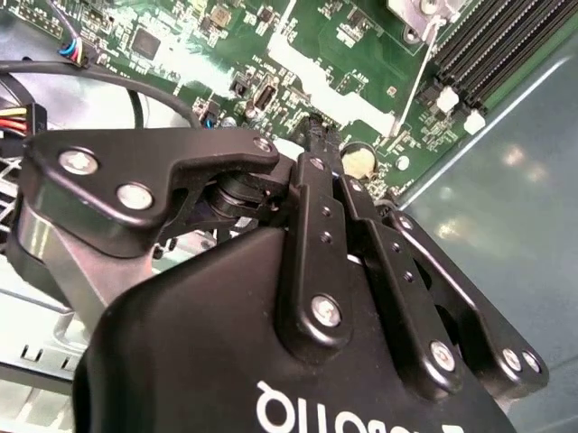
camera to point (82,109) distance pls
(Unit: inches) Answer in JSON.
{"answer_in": 7.7}
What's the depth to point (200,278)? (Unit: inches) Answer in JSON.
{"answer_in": 2.7}
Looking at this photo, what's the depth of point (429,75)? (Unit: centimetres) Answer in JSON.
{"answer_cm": 17.3}
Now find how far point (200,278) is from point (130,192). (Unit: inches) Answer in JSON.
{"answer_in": 0.9}
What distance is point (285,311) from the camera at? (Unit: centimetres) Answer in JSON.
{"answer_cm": 6.8}
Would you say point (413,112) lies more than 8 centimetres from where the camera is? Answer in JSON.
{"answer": true}
